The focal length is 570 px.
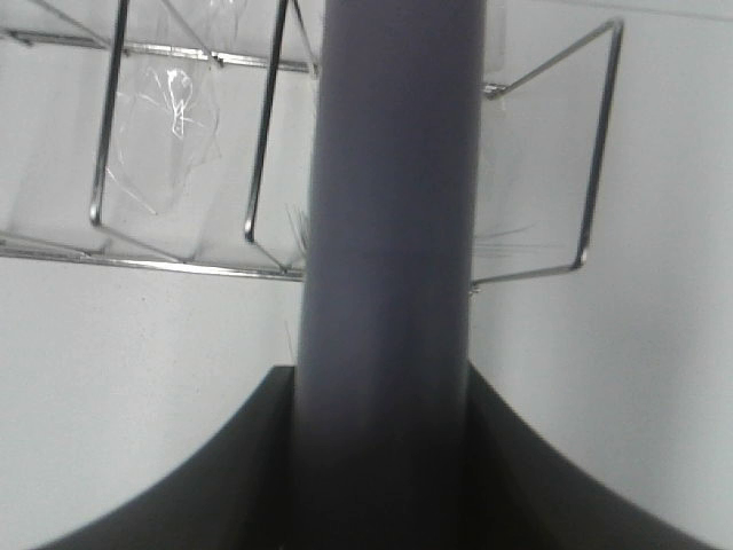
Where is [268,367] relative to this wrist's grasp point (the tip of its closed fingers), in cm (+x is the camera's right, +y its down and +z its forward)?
(-4.0, 1.4, 11.2)

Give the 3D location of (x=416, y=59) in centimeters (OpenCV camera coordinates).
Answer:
(0.8, -3.2, 9.3)

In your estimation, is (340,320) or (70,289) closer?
(340,320)

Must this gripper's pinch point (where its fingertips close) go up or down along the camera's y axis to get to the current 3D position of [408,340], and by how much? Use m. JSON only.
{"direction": "up", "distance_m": 0.018}

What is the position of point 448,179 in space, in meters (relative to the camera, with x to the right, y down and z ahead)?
(0.013, -0.012, 0.094)

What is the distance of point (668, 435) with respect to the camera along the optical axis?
0.246 meters

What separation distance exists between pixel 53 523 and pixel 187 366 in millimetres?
79

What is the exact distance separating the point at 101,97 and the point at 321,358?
0.599ft

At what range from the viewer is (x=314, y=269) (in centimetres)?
9.6

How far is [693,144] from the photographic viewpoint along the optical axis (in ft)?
0.808

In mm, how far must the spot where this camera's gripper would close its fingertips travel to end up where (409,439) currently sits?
32

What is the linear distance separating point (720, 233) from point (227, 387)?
8.56 inches

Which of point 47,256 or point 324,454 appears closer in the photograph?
point 324,454

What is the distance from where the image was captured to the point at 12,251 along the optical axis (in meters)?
0.225

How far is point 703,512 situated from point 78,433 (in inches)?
10.26

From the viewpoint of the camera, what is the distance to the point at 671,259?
24.6cm

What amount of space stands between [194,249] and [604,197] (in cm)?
17.1

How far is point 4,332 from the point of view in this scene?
8.84 inches

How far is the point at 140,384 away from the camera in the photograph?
0.749ft

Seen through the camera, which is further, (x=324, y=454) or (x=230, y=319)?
(x=230, y=319)

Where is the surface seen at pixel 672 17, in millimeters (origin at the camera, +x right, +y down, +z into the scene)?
(130, -101, 245)

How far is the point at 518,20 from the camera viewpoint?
240mm

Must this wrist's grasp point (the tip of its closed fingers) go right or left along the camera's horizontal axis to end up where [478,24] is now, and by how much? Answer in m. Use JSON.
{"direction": "right", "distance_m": 0.019}

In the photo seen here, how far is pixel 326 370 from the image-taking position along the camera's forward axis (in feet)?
0.301

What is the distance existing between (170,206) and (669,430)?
0.746 feet
